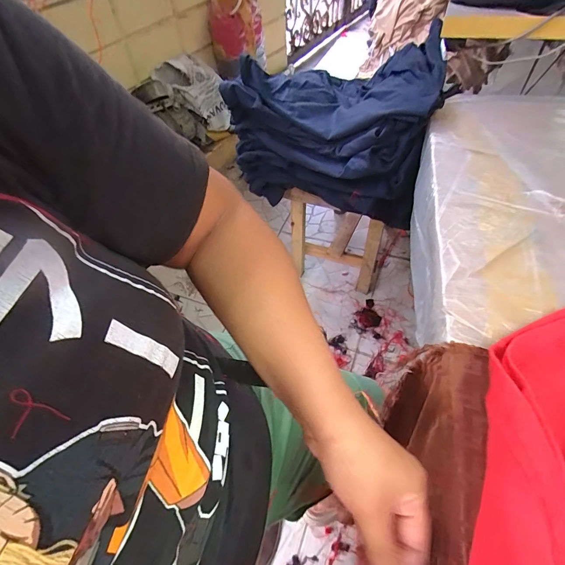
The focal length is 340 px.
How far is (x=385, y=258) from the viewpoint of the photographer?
127.2 cm

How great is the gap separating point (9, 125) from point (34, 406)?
0.11 metres

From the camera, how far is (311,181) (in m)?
0.77

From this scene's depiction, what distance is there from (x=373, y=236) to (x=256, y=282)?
754 millimetres

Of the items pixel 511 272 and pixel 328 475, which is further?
pixel 511 272

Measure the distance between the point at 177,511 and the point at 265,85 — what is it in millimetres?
812

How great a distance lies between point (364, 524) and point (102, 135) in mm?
274

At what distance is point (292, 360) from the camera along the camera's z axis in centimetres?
24.0

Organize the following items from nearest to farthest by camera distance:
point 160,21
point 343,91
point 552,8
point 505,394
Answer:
1. point 505,394
2. point 552,8
3. point 343,91
4. point 160,21

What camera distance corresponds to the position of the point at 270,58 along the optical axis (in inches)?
80.23

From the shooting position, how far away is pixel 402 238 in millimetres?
1290

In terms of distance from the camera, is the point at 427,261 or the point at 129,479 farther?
the point at 427,261

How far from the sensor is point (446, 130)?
57.8cm

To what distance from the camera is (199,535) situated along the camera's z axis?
0.21m

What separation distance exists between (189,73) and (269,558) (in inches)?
64.38

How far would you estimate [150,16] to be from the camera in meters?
1.30

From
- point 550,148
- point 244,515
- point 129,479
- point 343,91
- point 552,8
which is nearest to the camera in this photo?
point 129,479

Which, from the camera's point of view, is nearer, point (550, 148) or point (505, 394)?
point (505, 394)

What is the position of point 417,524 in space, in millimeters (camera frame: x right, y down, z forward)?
(87, 157, 217)

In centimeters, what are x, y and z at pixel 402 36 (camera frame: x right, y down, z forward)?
(38.9, -79.6, 108.9)

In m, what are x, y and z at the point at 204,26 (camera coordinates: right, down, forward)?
(-0.338, -1.115, 1.462)

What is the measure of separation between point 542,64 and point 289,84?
0.79 metres

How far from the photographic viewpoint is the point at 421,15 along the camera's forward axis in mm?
1023
